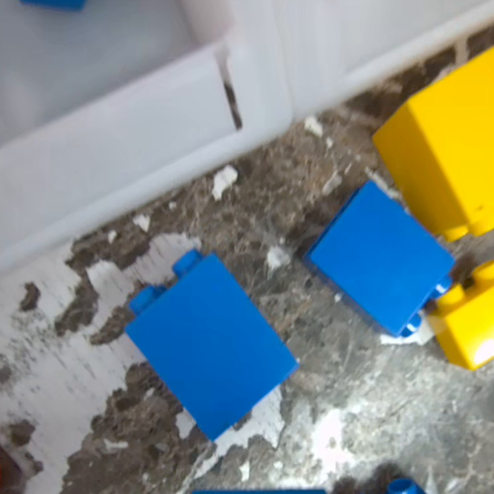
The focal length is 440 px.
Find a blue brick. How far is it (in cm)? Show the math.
Position in the image: (199, 330)
Edges: (166, 289), (256, 403)
Size in the image = √((256 − 166)² + (403 − 289)²) = 145 px
Real size ≈ 3.8 cm
Distance from the camera = focal length × real size ÷ size in the image = 440 × 3.8 ÷ 145 = 11.5 cm
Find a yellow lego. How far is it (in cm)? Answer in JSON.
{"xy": [483, 318], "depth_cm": 14.5}
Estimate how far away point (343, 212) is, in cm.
14.1
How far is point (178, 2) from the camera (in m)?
0.149
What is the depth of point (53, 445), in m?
0.150
